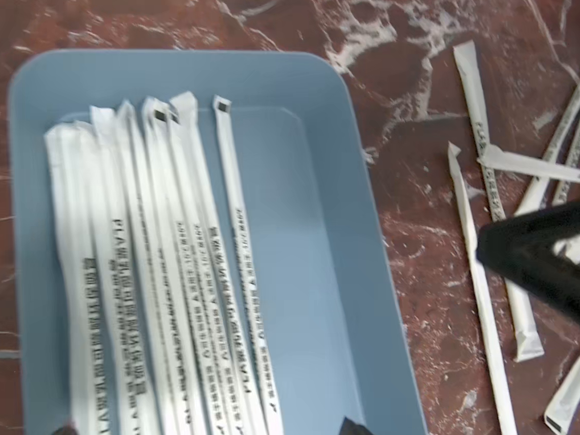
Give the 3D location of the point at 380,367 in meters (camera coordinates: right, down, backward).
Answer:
(0.049, 0.081, -0.209)

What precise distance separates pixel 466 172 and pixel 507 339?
11.6 centimetres

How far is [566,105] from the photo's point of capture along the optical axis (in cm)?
37.3

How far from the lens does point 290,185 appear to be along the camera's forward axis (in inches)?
9.27

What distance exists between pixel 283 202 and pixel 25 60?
0.592ft

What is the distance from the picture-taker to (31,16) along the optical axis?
0.639ft

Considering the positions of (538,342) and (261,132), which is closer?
(261,132)

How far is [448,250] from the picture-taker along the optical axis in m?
0.276

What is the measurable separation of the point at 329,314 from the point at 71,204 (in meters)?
0.165

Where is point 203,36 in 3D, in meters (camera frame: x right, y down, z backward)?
(-0.061, -0.118, -0.241)

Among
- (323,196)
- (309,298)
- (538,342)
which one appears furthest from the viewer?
(538,342)

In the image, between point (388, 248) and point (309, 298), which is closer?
point (309, 298)

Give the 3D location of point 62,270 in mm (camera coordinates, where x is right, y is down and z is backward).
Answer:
(-121, 26, -161)

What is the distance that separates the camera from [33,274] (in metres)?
0.142

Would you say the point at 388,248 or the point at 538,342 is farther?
the point at 538,342

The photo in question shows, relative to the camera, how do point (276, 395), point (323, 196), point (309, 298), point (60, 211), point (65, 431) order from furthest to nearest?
1. point (323, 196)
2. point (309, 298)
3. point (276, 395)
4. point (60, 211)
5. point (65, 431)

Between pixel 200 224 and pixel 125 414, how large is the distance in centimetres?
10.4

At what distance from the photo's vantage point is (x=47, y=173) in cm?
16.8

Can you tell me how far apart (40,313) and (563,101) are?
439mm

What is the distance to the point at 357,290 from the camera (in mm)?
225

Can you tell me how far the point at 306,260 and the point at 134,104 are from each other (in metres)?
0.140

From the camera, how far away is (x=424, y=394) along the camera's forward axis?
0.238 meters

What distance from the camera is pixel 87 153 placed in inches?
7.01
